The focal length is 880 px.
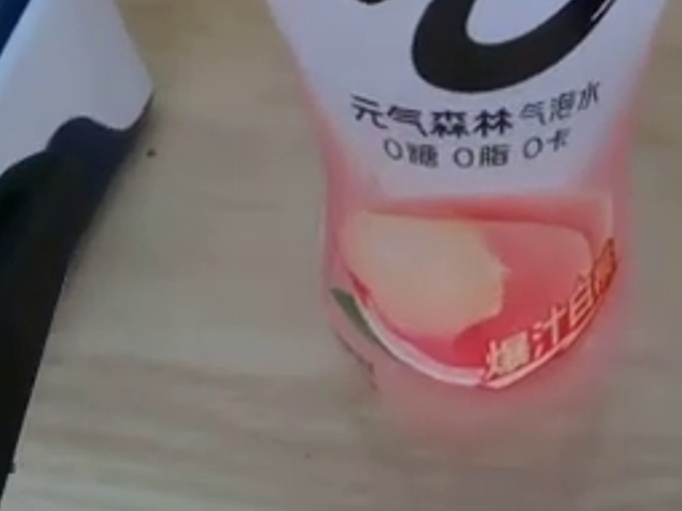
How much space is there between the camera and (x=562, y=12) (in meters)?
0.10

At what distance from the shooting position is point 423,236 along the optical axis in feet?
0.47

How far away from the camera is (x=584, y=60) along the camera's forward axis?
11.1 cm

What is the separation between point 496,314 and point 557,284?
0.48 inches

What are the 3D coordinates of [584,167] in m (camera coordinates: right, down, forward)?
(0.037, -0.014, 0.132)

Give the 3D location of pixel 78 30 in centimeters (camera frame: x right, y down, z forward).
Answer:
(-6.9, -5.9, 22.7)

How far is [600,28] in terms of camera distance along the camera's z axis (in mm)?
108

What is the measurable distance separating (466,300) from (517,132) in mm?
42

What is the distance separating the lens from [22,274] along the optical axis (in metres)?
0.10

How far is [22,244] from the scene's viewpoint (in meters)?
0.10

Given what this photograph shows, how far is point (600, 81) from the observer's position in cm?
11.6

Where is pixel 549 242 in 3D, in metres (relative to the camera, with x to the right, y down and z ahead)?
(0.035, -0.002, 0.145)

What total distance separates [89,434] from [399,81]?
13.2 cm

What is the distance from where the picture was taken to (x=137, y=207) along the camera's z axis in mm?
245

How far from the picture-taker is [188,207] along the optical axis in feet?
0.79
